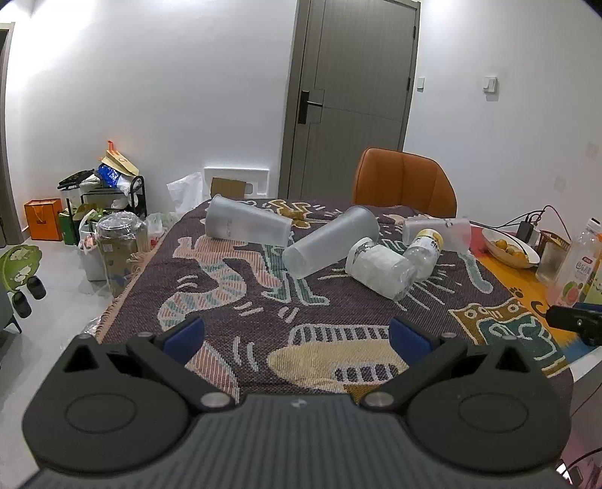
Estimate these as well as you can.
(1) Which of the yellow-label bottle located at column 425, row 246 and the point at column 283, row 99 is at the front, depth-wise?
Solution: The yellow-label bottle located at column 425, row 246.
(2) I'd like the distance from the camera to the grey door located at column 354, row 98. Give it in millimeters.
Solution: 1696 millimeters.
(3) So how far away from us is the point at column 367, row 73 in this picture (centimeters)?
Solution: 161.1 centimeters.
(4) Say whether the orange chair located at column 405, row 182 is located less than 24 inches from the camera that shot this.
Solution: No.
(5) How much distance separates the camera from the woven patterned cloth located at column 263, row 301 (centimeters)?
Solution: 37.9 centimeters.
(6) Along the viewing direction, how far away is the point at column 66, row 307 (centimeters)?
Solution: 119.9 centimeters.
